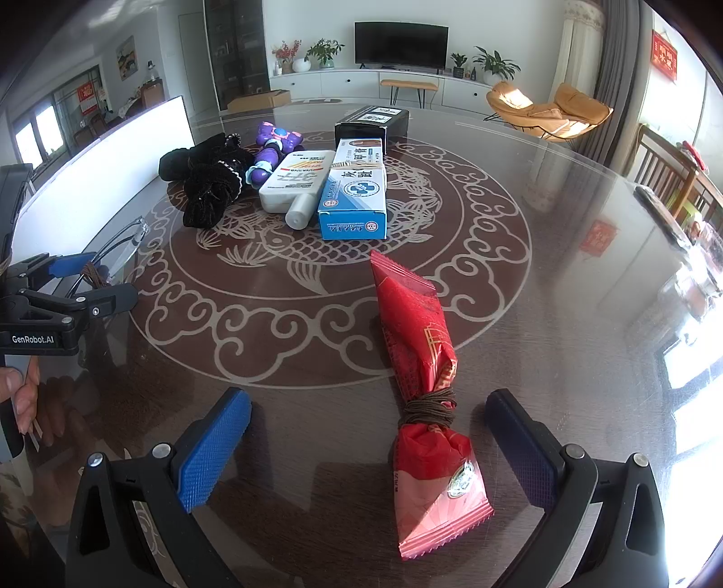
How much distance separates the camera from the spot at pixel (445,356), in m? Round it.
0.09 m.
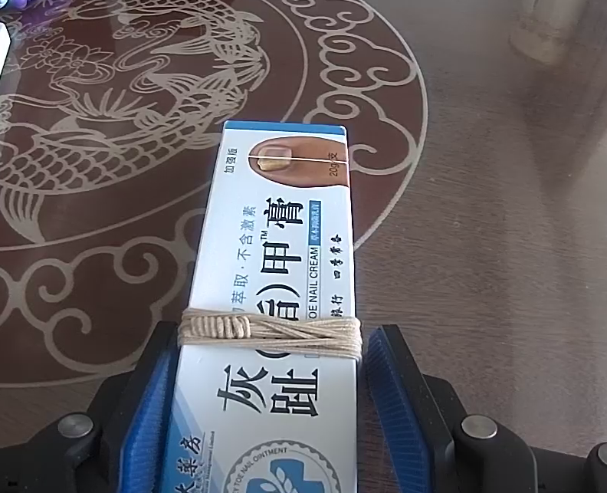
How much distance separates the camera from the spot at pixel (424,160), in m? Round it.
0.19 m.
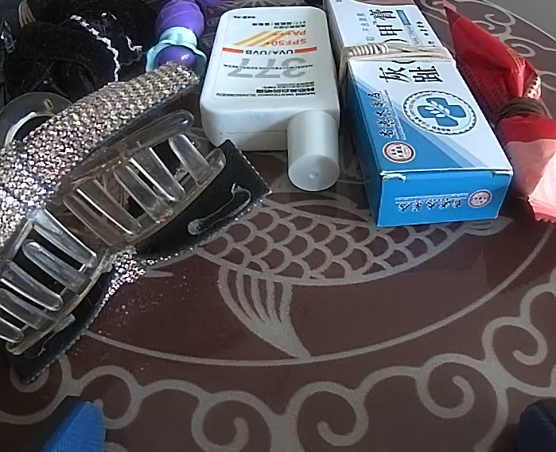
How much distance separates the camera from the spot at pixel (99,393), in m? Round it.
0.12 m.
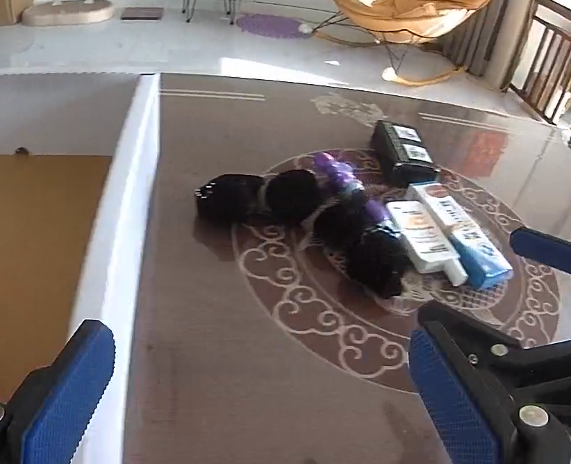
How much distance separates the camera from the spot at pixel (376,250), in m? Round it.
0.31 m.
